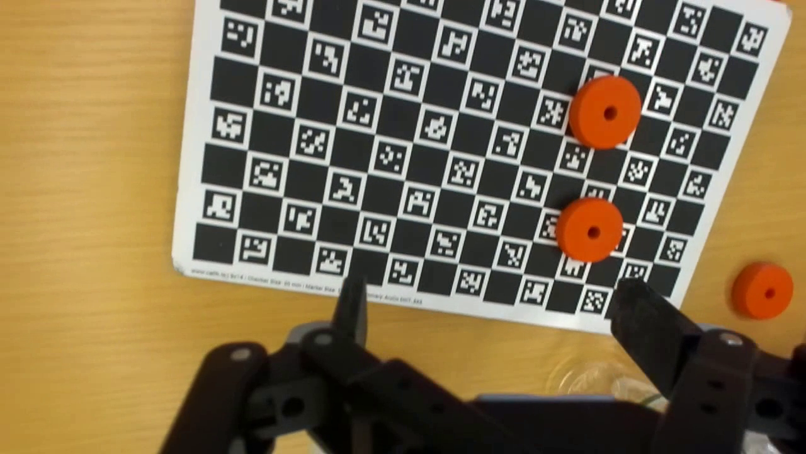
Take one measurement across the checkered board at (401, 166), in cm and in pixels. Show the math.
True size ≈ 30.4 cm
Endpoints: (181, 166), (733, 166)
Apparent size = 733 − 181 = 552 px
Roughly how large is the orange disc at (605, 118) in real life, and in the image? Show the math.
True size ≈ 3.6 cm
Endpoints: (605, 76), (605, 148)
Apparent size = 148 − 76 = 72 px
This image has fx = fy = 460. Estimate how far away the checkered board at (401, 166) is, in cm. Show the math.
Depth = focal length × true size ÷ apparent size = 460 × 30.4 ÷ 552 = 25.3 cm
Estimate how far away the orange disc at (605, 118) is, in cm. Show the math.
Depth = focal length × true size ÷ apparent size = 460 × 3.6 ÷ 72 = 23.0 cm
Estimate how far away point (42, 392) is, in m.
0.247
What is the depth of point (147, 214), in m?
0.237
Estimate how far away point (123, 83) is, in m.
0.223
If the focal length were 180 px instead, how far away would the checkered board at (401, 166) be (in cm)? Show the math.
Depth = focal length × true size ÷ apparent size = 180 × 30.4 ÷ 552 = 9.9 cm
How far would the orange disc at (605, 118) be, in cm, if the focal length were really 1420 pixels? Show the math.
Depth = focal length × true size ÷ apparent size = 1420 × 3.6 ÷ 72 = 71.0 cm
